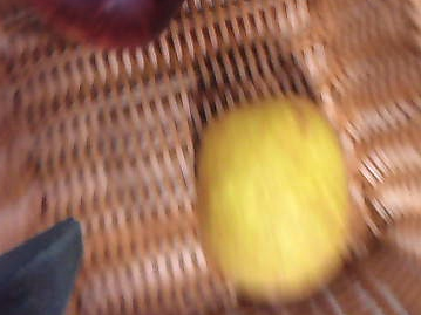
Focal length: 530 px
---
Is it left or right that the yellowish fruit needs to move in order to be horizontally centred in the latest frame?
left
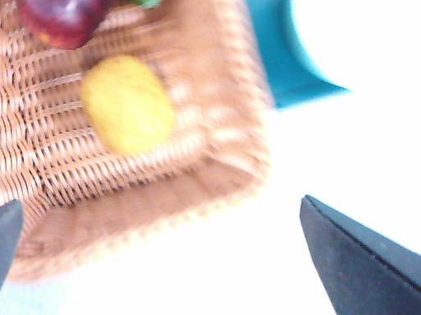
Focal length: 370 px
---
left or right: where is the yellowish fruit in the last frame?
left
